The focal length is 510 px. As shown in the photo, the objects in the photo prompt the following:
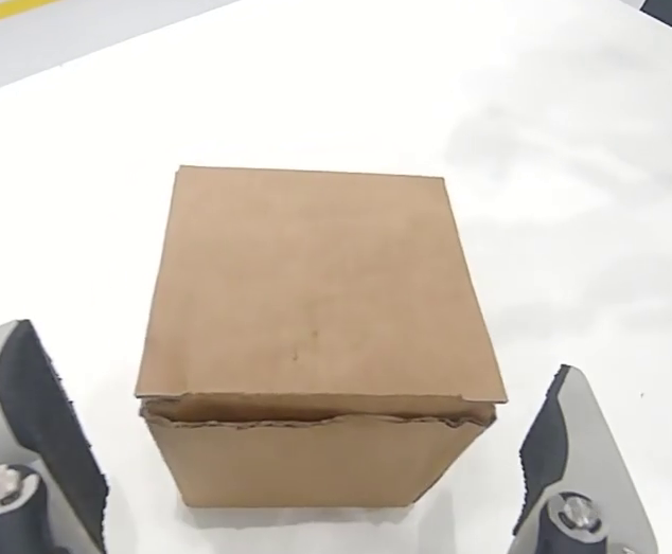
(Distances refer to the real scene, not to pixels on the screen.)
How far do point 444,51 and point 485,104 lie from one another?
0.061 metres

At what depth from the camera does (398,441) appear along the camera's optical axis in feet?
0.419

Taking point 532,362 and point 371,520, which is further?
point 532,362

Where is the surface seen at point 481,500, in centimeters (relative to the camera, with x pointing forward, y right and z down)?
(18.4, 5.5, 8.3)

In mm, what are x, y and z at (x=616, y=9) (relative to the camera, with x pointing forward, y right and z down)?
(442, 226, -216)

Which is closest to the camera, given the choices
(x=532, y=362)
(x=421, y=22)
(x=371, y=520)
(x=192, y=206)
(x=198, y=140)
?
(x=192, y=206)

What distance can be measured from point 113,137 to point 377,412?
0.243 metres

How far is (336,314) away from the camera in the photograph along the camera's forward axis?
125mm

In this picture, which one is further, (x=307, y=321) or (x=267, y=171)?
(x=267, y=171)

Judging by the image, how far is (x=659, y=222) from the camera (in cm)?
29.1

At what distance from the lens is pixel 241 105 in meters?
0.315

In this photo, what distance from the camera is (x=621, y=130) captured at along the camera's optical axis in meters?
0.340

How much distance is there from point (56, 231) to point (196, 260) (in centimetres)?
15.0

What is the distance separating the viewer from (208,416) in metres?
0.112

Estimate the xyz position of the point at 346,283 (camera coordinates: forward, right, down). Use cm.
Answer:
(13.1, 0.3, 0.2)

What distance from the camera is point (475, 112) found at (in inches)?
13.17

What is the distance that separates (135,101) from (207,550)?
0.850ft

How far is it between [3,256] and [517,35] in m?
0.373

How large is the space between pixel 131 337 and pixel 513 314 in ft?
0.567

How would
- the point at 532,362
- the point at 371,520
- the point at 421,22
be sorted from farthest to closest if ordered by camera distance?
1. the point at 421,22
2. the point at 532,362
3. the point at 371,520

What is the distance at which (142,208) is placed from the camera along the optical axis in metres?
0.257

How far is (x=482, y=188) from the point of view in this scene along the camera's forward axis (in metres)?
0.292

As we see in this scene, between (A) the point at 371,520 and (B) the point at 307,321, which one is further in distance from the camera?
(A) the point at 371,520
